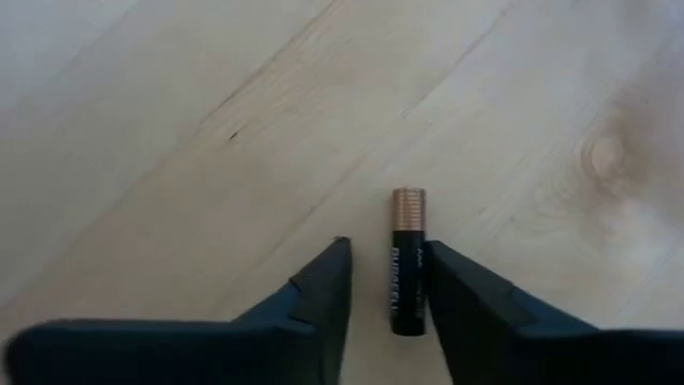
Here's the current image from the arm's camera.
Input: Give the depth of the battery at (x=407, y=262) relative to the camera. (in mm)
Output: 94 mm
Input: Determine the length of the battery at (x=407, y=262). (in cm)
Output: 3.9 cm
